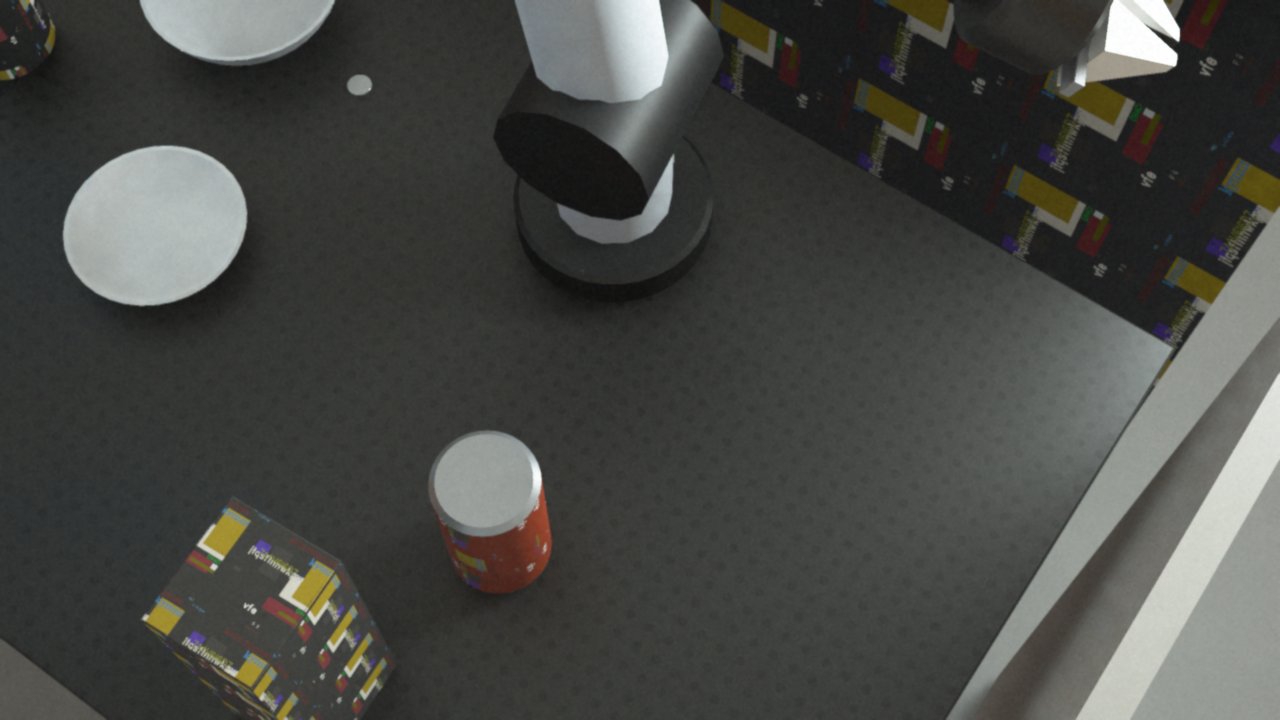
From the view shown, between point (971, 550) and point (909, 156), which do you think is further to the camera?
point (909, 156)

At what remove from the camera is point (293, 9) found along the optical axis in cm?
125.3

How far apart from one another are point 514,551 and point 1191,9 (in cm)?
58.4

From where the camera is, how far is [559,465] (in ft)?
3.62

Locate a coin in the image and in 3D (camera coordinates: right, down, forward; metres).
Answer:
(359, 85), at (-0.207, -0.203, 1.226)

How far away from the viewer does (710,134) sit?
47.63 inches

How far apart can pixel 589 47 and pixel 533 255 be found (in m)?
0.24

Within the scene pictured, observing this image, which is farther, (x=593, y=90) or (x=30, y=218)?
(x=30, y=218)

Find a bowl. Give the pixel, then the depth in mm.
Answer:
(155, 225), 1176 mm

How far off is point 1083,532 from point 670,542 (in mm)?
1040

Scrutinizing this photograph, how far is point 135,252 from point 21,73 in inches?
7.06

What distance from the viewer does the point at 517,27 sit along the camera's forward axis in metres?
1.25

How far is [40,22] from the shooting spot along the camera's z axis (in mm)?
1212

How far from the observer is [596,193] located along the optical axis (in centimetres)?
103.4

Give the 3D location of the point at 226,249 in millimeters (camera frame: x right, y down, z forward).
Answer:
(-288, -77, 1157)

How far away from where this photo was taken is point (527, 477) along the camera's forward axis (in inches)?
38.15

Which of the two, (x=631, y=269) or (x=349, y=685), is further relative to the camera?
(x=631, y=269)

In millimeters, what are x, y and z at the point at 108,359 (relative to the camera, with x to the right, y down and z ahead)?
(-364, 0, 1137)

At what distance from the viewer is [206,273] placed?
3.781ft
